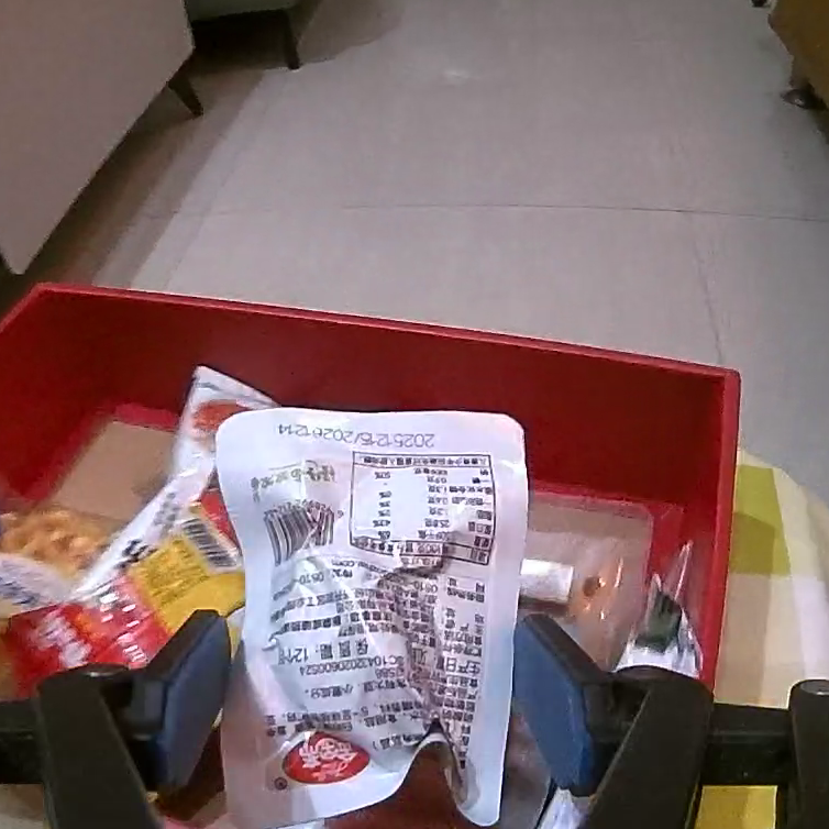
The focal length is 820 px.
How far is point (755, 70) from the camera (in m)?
1.150
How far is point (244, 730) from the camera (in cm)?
13.7
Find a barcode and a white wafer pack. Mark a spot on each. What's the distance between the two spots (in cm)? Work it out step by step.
Barcode: pixel (307, 522), depth ≈ 14.5 cm
White wafer pack: pixel (380, 532), depth ≈ 14.3 cm
Difference across the image ≈ 1.3 cm
Depth difference = 14.5 - 14.3 = 0.2 cm
Total distance = sqrt(difference across the image^2 + depth difference^2) = sqrt(1.3^2 + 0.2^2) = 1.3 cm
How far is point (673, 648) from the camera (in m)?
0.153
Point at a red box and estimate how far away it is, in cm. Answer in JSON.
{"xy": [612, 423], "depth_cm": 27.3}
